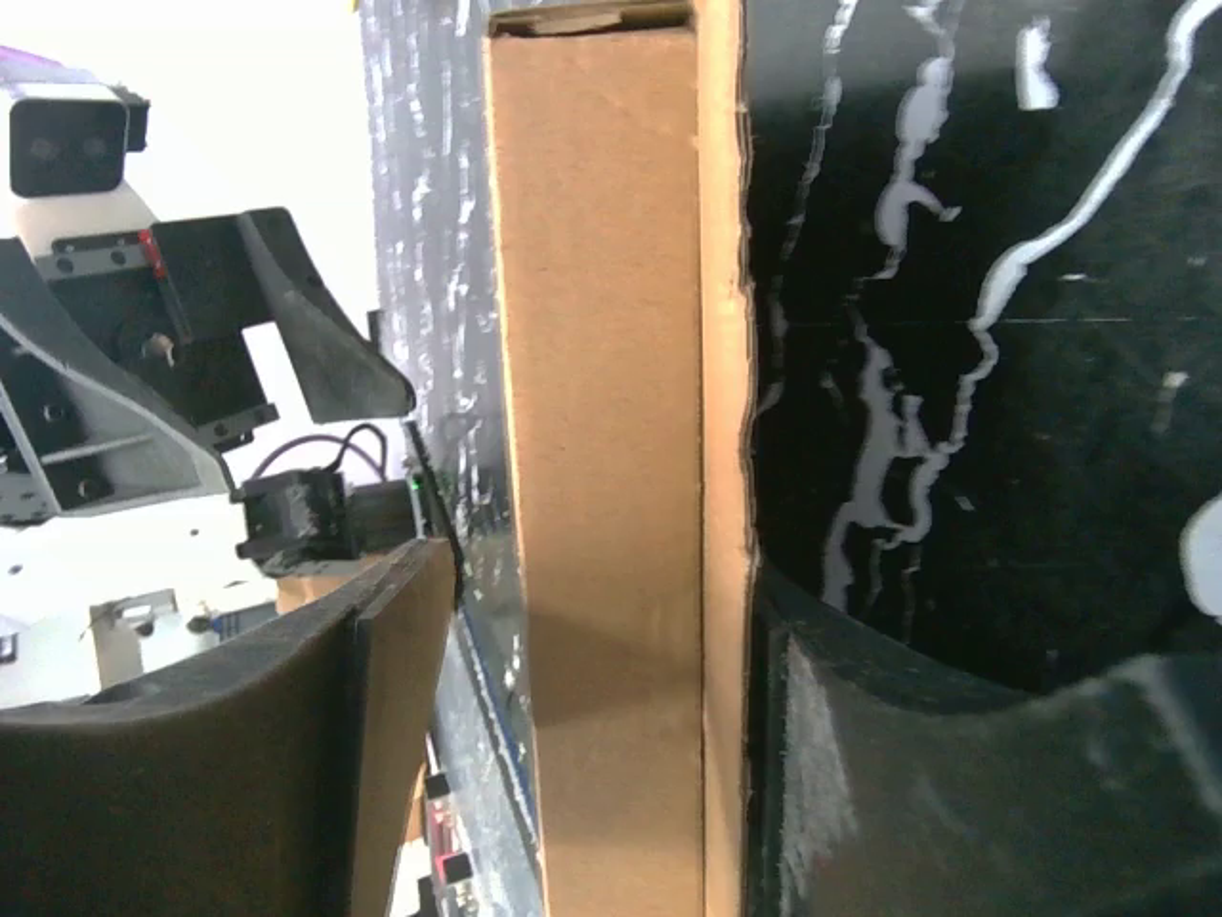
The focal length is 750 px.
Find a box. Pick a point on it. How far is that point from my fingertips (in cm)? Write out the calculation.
Where the fingertips would meet: pixel (571, 550), depth ≈ 14.9 cm
Box: pixel (617, 161), depth ≈ 10.3 cm
Forward = object depth - fingertip depth = 10.3 - 14.9 = -4.6 cm
Right of the fingertips ≈ 0.9 cm
Down from the fingertips ≈ -5.9 cm
Total distance = sqrt(forward^2 + right^2 + down^2) = sqrt((-4.6)^2 + 0.9^2 + (-5.9)^2) = 7.5 cm
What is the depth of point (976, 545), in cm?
12.2
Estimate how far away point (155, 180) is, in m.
0.696
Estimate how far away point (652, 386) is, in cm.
11.2
